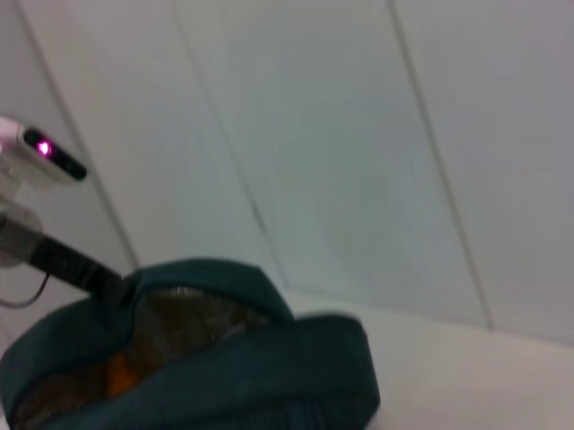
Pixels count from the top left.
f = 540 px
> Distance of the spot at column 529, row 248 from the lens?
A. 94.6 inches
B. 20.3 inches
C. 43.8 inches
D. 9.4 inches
B
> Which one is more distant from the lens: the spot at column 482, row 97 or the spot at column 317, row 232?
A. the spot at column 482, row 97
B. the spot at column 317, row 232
B
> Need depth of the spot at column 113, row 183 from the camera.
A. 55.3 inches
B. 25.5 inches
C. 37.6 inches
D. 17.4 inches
A
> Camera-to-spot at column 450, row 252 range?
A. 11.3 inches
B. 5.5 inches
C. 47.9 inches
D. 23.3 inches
D
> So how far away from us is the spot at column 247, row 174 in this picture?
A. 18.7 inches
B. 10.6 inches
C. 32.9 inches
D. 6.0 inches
C
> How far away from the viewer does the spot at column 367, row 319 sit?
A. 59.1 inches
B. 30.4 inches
B
